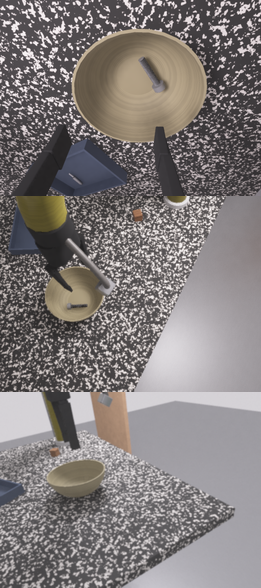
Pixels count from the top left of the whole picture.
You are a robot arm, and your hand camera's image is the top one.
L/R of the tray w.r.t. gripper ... Left
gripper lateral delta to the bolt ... Right 0.052 m
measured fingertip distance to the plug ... 0.365 m
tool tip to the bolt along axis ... 0.111 m
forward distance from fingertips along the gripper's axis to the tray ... 0.121 m
